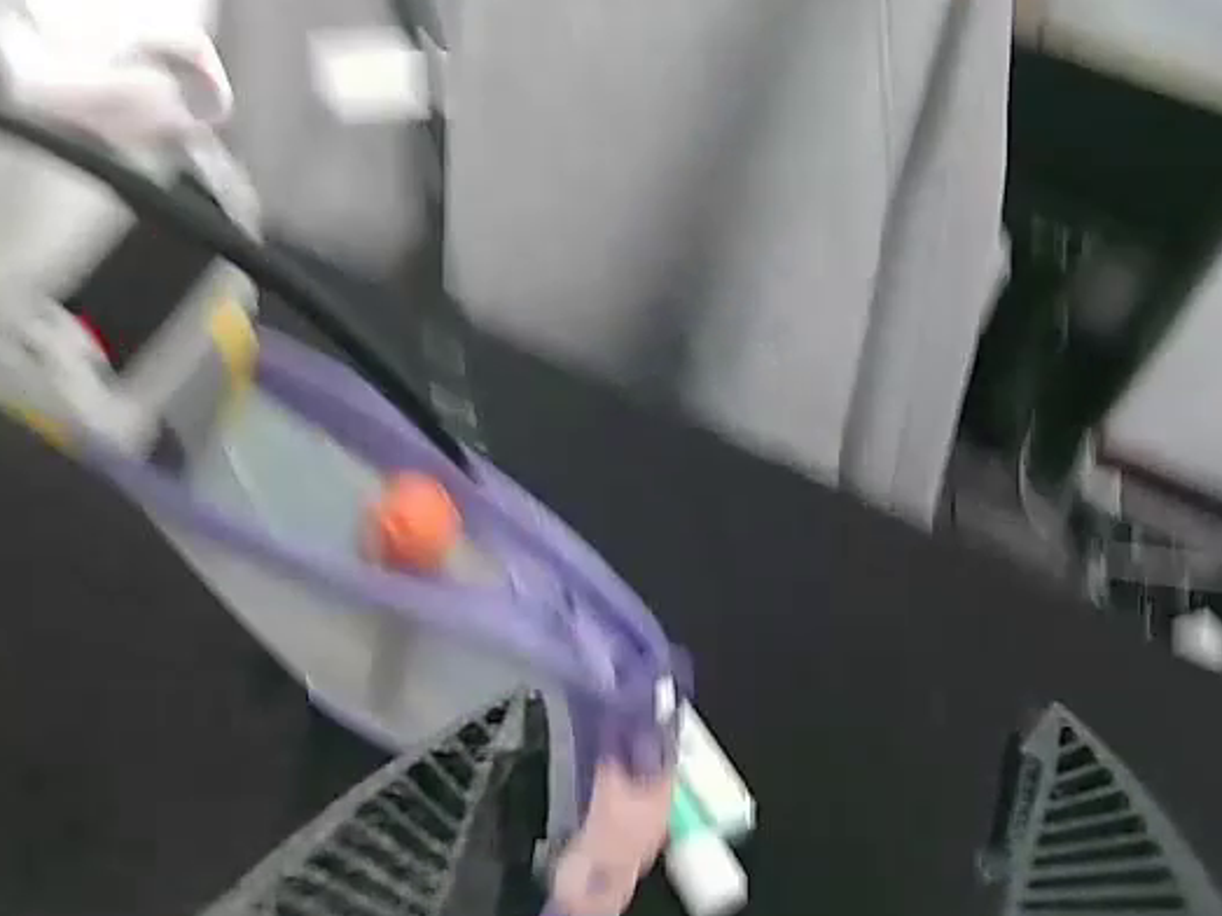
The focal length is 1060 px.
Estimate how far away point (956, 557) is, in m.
0.474
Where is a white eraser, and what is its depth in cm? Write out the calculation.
Location: (702, 868)
Edges: (678, 892), (738, 860)
Size in pixels = √((738 − 678)² + (892 − 860)²) = 68 px
True size ≈ 2.3 cm
Depth = focal length × true size / size in pixels = 1060 × 2.3 / 68 = 35.9 cm
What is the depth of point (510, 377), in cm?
50.1
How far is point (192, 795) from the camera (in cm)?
33.7
